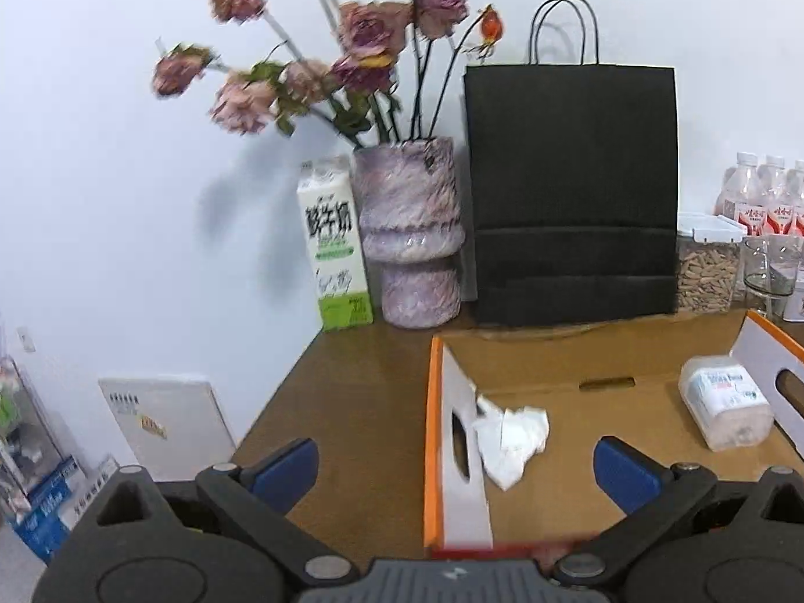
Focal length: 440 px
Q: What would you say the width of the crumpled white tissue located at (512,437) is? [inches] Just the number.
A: 2.0
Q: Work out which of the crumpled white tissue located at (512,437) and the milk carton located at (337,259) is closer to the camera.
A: crumpled white tissue
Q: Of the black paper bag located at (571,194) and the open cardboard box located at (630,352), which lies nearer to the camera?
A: open cardboard box
